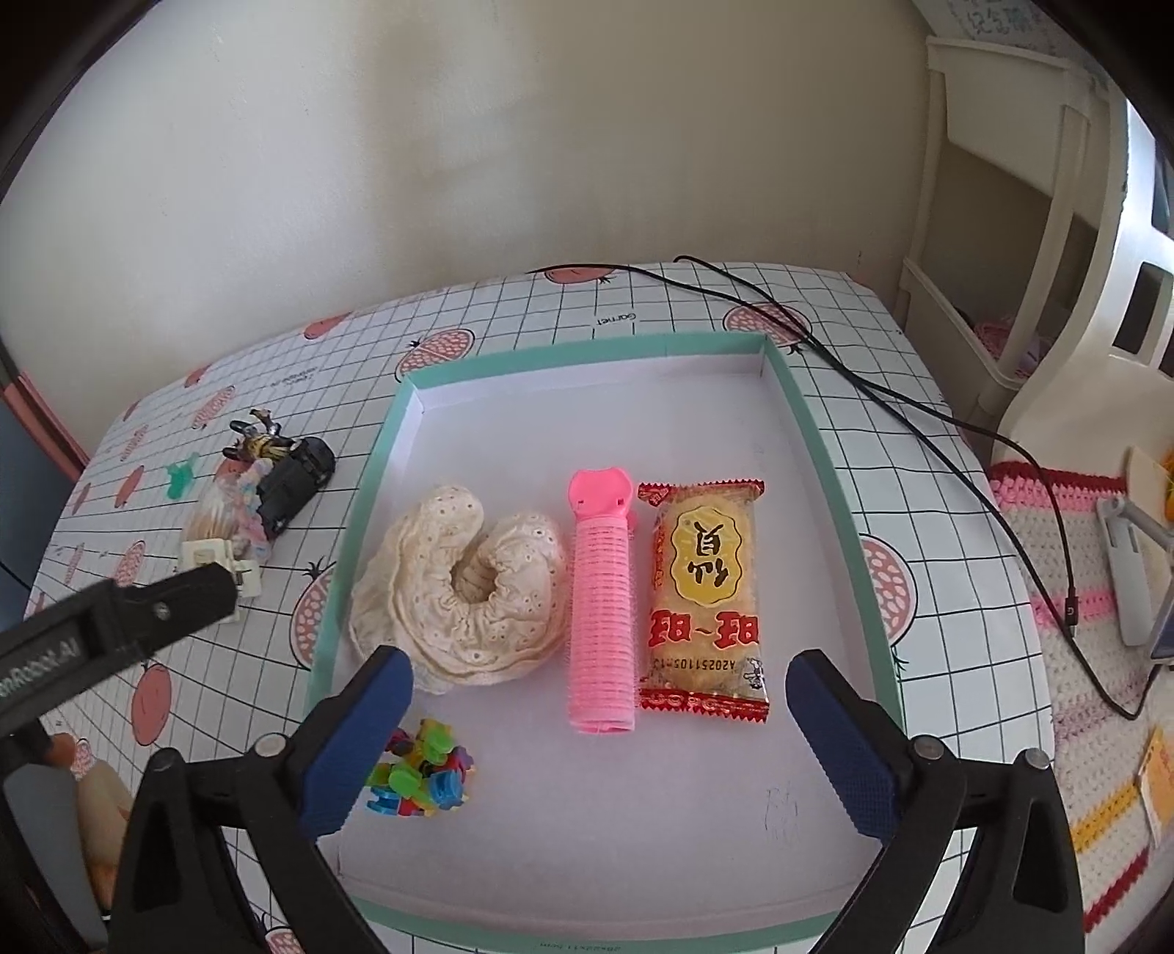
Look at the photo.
In the actual world, the pink comb @ (601, 494) is how far from the rice cracker packet @ (703, 621) (centimeters)? Round it. Use a full sentence.
As the crow flies, the pink comb @ (601, 494) to the rice cracker packet @ (703, 621) is 7 centimetres.
how wide the pink comb is (centimeters)? Round it. Use a full sentence.
The pink comb is roughly 2 centimetres across.
ok so the rice cracker packet and the pink comb, which one is further away from the camera in this shot
Use a full sentence.
From the camera's viewpoint, the farther of the rice cracker packet and the pink comb is the pink comb.
